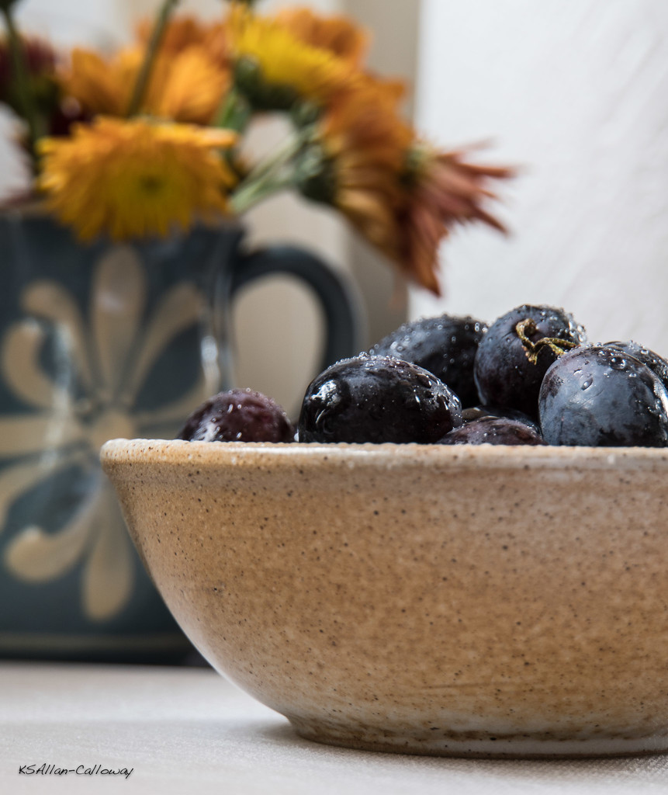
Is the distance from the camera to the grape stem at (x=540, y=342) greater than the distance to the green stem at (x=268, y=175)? No.
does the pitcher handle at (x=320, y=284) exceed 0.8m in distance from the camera No.
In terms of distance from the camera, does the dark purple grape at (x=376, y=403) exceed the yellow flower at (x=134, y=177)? No.
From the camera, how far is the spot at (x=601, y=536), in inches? ~13.2in.
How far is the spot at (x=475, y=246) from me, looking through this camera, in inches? ~26.4in.
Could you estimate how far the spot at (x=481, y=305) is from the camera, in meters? ~0.661m.
